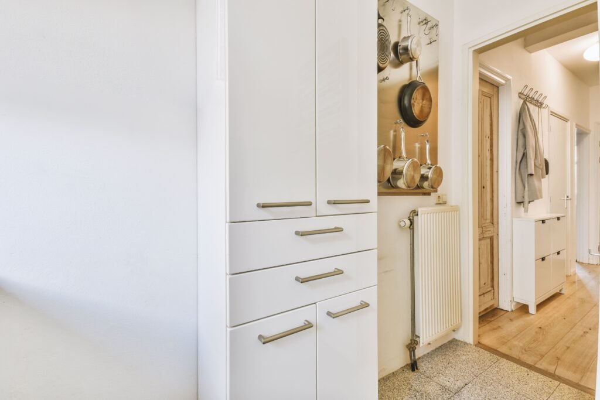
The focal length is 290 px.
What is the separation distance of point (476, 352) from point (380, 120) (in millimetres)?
1789

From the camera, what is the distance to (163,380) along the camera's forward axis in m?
1.21

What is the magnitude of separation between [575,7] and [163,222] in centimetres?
252

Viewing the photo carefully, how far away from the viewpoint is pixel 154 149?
1.19 meters

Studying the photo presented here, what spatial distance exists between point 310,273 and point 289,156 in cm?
46

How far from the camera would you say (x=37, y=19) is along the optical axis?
3.22 feet

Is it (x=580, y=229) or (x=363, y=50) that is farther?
(x=580, y=229)

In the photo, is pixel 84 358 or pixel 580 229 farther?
pixel 580 229

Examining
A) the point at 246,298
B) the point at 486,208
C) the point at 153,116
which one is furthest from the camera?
the point at 486,208

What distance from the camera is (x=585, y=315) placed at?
2.77 meters

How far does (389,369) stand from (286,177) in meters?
1.53

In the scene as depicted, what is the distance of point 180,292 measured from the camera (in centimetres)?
126

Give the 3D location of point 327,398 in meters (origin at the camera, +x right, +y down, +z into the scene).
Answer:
(0.11, 0.82, 1.20)

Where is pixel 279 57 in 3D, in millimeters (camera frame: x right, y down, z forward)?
(-75, -513, 1050)

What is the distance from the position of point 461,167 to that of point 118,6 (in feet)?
7.49

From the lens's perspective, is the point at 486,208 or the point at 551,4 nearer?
the point at 551,4

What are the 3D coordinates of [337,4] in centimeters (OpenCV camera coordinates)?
(16, -82, 121)

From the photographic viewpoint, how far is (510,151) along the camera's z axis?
9.63ft

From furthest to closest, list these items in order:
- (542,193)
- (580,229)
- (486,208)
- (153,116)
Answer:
(580,229) > (542,193) > (486,208) > (153,116)

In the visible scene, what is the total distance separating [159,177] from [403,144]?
1.47 metres

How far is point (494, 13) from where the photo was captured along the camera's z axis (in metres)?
2.07

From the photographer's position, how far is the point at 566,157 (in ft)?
13.3

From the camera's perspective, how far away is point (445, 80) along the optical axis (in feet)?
7.27
